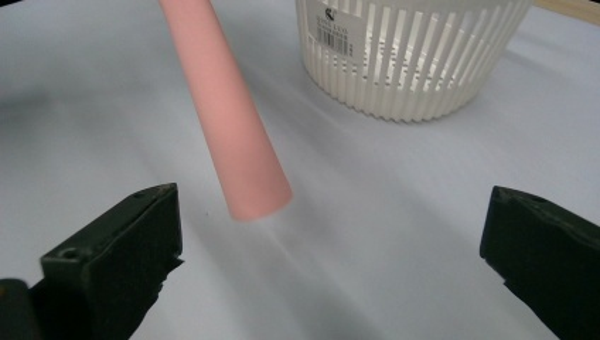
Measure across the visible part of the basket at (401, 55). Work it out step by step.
Real size ~ 13.0 cm
Edge pixels: (303, 60), (497, 60)
Size in pixels = 497 - 303 = 194 px
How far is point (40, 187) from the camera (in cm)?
21.0
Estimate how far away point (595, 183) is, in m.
0.18
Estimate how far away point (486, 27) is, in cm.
16.1
